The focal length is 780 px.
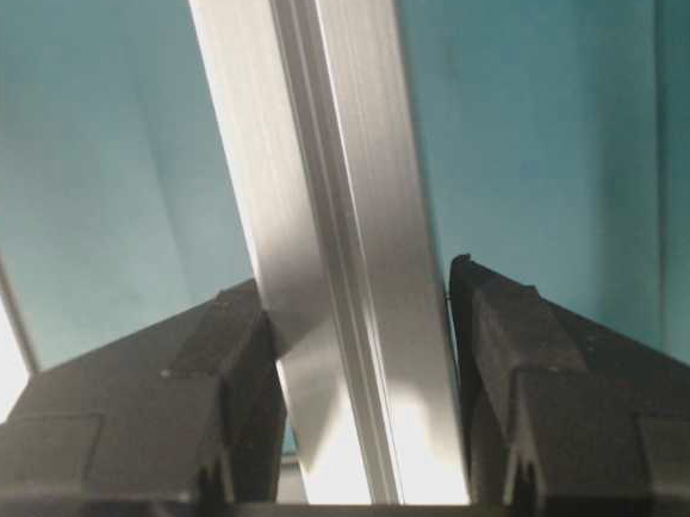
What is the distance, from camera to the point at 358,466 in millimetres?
139

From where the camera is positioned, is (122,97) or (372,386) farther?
(122,97)

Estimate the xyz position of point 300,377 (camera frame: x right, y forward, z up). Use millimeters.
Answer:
(-8, 133, -20)

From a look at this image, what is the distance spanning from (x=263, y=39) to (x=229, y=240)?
41.8cm

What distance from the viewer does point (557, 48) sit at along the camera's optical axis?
0.48 meters

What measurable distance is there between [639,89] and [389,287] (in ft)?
1.35

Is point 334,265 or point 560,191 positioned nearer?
point 334,265

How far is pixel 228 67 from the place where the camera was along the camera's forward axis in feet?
0.38

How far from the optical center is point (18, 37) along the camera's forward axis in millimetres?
474

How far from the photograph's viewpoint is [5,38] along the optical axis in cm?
47.4

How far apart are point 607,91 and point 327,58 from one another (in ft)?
1.35

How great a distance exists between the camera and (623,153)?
497 millimetres

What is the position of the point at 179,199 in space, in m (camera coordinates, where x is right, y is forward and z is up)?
(-0.111, 0.519, 0.040)

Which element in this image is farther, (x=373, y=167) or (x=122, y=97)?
(x=122, y=97)

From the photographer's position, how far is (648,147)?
0.49 metres

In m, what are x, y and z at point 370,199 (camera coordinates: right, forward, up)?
(0.004, 0.122, 0.009)

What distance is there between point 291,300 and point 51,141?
42.0 cm

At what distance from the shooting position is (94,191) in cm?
51.2

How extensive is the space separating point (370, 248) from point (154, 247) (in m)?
0.42

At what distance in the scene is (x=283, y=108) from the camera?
0.385ft

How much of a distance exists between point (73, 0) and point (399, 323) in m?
0.41
